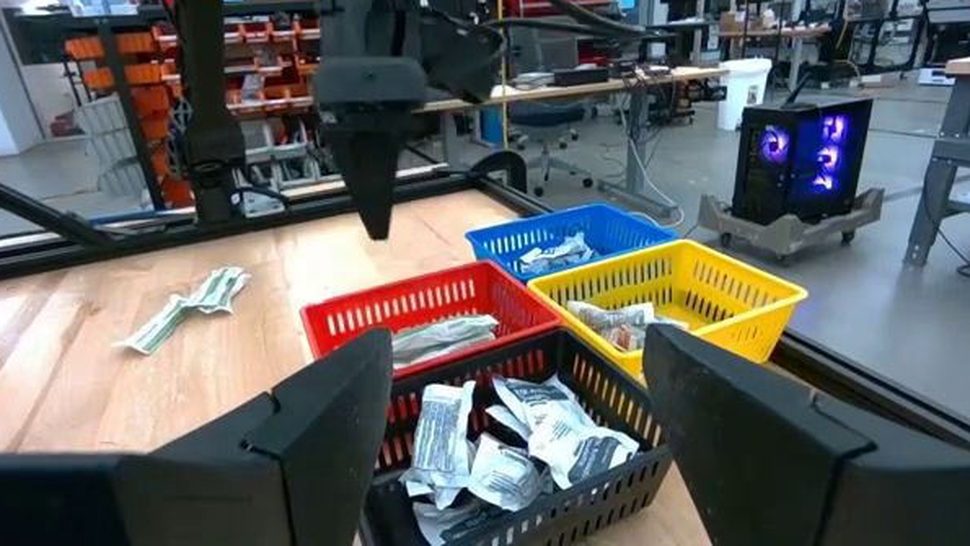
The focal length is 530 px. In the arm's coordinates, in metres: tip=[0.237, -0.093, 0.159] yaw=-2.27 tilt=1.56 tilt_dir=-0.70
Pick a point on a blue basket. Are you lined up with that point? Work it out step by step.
Blue basket: at (569, 242)
Going straight down, the gripper lands: below the picture
Gap right in the picture: about 0.074 m
Gap up in the picture: about 0.344 m
Picture right, in the arm's axes = (cos(yaw), sin(yaw)) = (cos(-2.27), sin(-2.27)) = (-0.644, -0.765)
Picture up, in the arm's axes = (-sin(yaw), cos(yaw)) = (0.765, -0.644)
Move = gap right * picture right + gap up * picture up = 0.074 * (-0.644, -0.765) + 0.344 * (0.765, -0.644) = (0.216, -0.278) m
Target = tip + move = (0.237, -0.093) + (0.216, -0.278) = (0.453, -0.371) m
Distance to move = sqrt(0.216^2 + (-0.278)^2) = 0.352 m
Lined up (within 0.02 m)? 0.352 >= 0.02, so no
